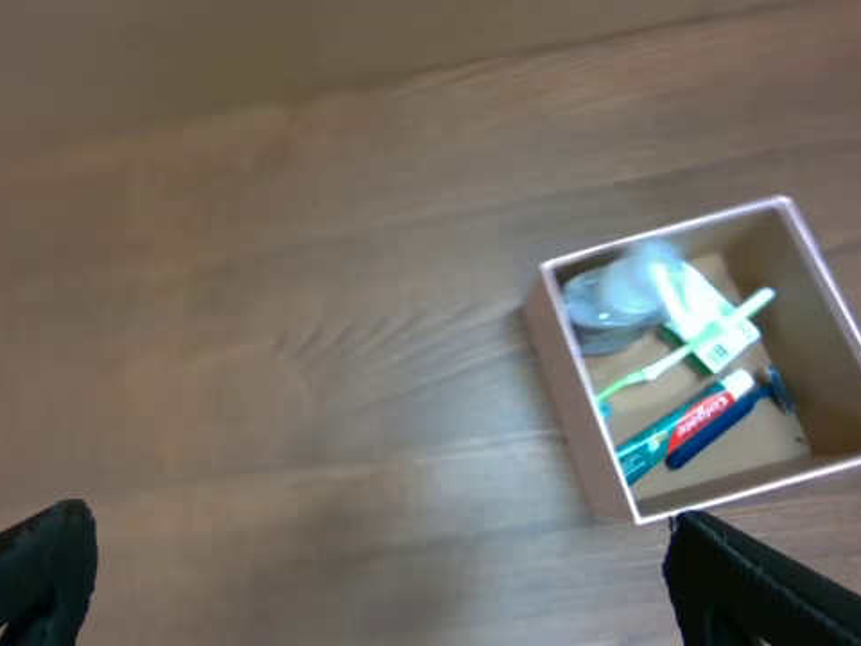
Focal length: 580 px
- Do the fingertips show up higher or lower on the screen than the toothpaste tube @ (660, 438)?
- lower
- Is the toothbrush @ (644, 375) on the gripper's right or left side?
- right
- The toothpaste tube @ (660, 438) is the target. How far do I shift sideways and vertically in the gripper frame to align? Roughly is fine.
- right 9 inches, down 8 inches
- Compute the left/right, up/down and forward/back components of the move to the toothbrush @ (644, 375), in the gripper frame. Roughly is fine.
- right 8 inches, down 7 inches, forward 13 inches
